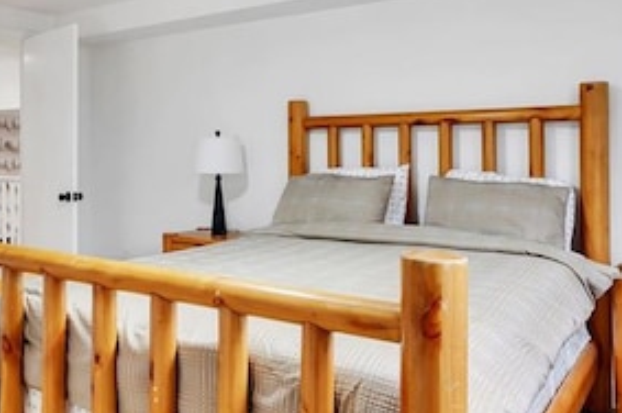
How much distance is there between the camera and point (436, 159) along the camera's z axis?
335cm

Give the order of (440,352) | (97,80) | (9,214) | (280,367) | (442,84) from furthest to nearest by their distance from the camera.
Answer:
(9,214) → (97,80) → (442,84) → (280,367) → (440,352)

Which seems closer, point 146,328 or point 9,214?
point 146,328

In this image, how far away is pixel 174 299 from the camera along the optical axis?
4.77 ft

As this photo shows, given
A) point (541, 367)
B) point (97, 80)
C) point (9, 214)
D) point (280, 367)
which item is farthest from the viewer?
point (9, 214)

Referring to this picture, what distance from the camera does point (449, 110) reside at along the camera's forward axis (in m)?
3.32

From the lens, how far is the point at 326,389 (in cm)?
129

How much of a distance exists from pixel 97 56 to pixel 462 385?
13.6 feet

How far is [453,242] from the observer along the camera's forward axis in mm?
2753

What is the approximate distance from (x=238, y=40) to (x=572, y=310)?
2.50 metres

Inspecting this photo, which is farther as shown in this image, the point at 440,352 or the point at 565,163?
the point at 565,163

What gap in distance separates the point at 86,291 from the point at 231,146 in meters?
2.04

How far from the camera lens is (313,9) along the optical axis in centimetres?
360

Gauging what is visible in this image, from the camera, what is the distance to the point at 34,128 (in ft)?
12.5

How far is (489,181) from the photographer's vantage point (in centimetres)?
306

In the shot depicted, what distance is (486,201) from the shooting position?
9.69 feet

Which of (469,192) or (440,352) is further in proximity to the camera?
(469,192)

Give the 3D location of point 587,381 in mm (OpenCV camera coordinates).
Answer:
(982, 622, 2593)

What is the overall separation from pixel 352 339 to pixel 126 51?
356 cm

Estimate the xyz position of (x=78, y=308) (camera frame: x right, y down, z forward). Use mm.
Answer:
(-632, 273, 1711)

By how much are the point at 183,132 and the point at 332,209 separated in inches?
56.8

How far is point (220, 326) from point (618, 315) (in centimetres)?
192

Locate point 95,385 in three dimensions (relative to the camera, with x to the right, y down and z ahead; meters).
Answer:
(-0.54, 0.44, 1.59)
